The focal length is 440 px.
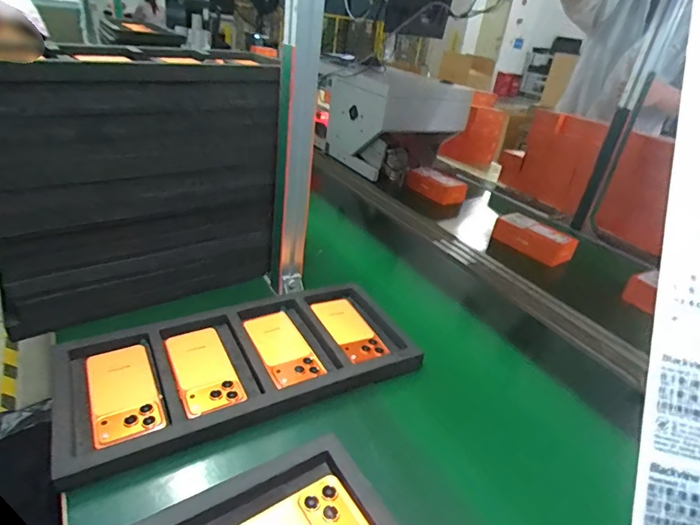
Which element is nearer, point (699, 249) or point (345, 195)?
point (699, 249)

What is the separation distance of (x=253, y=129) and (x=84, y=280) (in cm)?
34.8

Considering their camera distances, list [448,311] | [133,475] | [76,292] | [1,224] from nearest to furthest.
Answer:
1. [133,475]
2. [1,224]
3. [76,292]
4. [448,311]

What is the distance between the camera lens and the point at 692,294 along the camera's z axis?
157 millimetres

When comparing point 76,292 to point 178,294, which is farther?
point 178,294

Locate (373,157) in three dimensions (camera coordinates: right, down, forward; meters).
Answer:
(0.080, -0.355, 1.495)

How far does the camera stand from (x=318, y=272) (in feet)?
3.30

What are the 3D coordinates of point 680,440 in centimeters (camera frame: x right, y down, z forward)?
(11.3, 6.1, 15.0)

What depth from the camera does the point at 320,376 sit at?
613 millimetres

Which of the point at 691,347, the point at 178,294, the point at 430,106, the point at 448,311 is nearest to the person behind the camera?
the point at 691,347

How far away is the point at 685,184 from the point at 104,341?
673 millimetres

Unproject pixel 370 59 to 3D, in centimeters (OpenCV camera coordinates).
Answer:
(7.5, -75.8, 164.4)

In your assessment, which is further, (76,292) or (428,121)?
(428,121)

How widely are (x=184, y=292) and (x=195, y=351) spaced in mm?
167

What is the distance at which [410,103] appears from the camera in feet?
4.70

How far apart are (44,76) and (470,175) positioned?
4.718 ft

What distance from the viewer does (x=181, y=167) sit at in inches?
26.87

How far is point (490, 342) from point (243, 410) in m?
1.43

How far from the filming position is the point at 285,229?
2.510 ft

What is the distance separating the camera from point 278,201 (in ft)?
2.52

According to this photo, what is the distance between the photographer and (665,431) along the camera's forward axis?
15.0 cm

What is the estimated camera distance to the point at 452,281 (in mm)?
1894

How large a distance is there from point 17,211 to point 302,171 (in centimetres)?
38.8
